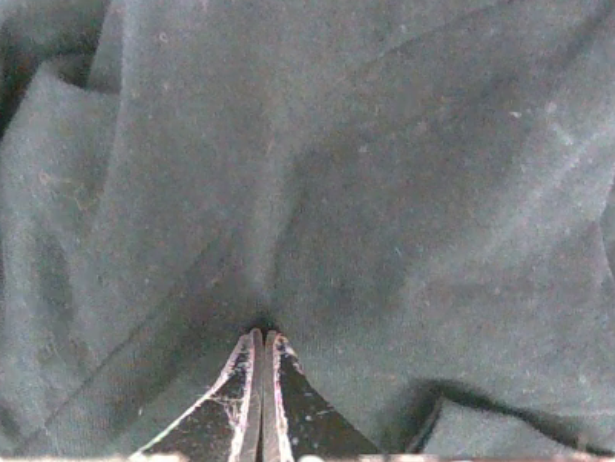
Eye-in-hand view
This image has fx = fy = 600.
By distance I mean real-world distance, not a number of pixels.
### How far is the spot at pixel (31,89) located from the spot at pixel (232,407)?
10.7 centimetres

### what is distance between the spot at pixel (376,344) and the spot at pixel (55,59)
11.9 centimetres

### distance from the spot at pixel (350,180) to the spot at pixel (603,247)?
9.0 centimetres

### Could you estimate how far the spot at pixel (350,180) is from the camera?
17.1 centimetres

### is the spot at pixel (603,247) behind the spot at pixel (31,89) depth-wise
yes

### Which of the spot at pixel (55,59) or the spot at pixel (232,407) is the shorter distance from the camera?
the spot at pixel (232,407)

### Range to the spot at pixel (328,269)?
17.0 centimetres

